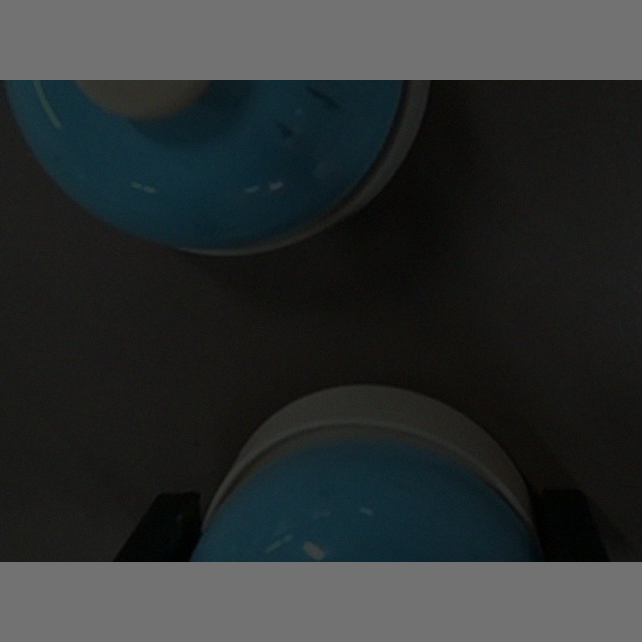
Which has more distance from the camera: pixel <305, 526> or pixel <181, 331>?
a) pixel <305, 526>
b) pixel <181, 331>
b) pixel <181, 331>
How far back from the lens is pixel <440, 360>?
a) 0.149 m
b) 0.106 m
a) 0.149 m
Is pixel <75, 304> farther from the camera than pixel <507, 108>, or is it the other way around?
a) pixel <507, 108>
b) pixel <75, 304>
b) pixel <75, 304>
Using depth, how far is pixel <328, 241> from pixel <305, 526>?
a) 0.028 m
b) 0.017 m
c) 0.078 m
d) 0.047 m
d) 0.047 m
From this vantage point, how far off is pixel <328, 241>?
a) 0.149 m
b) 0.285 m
a) 0.149 m
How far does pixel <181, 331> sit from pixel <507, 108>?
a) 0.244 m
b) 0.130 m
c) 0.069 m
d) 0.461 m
c) 0.069 m
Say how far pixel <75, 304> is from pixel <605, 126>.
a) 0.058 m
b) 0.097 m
b) 0.097 m
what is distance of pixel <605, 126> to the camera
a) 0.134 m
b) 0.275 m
a) 0.134 m
